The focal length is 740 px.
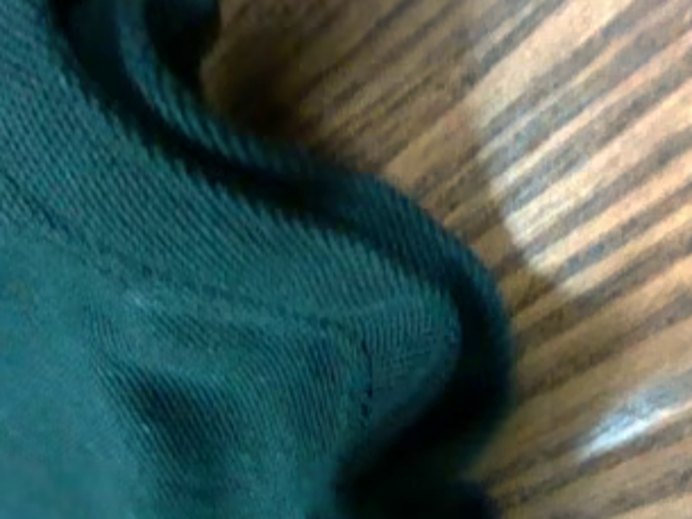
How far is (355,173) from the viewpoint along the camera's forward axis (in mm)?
78

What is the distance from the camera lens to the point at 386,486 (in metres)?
0.087

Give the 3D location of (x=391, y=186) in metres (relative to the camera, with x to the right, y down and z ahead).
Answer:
(0.005, -0.008, 0.077)

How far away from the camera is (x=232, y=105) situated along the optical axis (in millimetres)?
87

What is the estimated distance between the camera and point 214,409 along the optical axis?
91mm

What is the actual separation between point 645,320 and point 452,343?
20 mm

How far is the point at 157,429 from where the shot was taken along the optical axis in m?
0.094

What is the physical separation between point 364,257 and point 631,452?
0.129 feet

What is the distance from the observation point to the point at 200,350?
0.286 ft

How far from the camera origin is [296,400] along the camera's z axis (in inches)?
3.36

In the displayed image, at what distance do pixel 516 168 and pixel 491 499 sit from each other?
4.4 cm

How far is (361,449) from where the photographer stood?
0.084 metres

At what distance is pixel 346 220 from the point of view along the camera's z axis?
0.253 ft

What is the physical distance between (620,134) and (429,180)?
0.80 inches

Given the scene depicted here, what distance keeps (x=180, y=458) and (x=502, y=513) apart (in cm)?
4.3

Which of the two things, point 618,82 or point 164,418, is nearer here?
point 618,82

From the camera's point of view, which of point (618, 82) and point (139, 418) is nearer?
point (618, 82)

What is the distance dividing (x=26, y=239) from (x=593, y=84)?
0.066 meters

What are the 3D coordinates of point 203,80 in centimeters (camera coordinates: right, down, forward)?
(-1.7, -2.1, 8.7)

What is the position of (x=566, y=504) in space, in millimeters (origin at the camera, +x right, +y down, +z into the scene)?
(28, 31, 90)
